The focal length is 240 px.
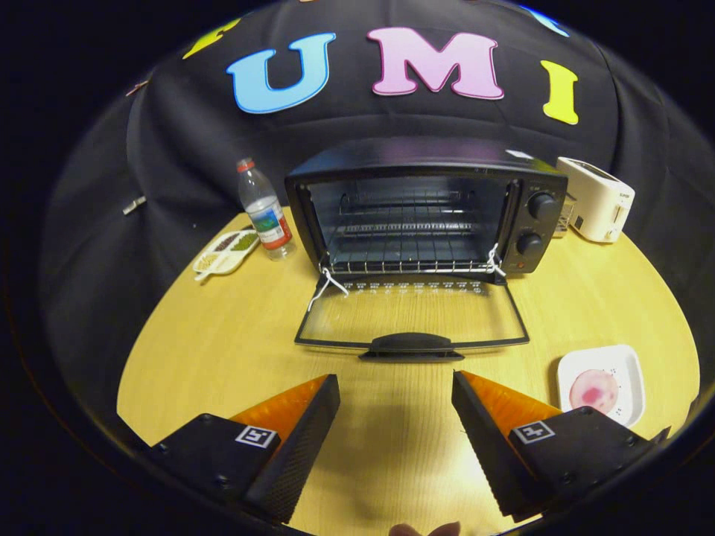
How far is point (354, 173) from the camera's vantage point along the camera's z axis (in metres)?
0.224

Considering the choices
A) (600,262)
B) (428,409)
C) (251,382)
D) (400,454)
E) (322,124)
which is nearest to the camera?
(400,454)

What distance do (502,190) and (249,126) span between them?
623mm

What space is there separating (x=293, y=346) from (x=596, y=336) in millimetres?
385

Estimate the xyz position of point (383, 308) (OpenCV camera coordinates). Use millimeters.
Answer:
(31, 58, 299)

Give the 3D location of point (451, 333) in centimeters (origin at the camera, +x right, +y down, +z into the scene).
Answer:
(10.2, 8.4, 24.6)

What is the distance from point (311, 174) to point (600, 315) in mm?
421

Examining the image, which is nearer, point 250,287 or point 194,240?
point 250,287

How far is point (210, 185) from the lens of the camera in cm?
59.5

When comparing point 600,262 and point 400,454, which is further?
point 600,262

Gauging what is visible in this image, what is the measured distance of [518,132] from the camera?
44.0cm

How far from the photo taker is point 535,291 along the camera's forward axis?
273 mm

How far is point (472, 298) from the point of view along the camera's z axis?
0.932ft

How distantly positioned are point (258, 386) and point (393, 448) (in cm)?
16.4

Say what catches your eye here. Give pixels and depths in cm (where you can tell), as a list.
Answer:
- round wooden table [213,351]: 28.3 cm
- small white plate [631,375]
- wire rack [401,246]
- black toaster oven [428,213]
- snack tray [226,252]: 46.9 cm
- door handle [410,346]: 21.9 cm

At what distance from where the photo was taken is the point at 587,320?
0.205 m

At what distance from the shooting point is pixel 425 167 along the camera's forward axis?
20.7cm

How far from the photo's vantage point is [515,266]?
273mm
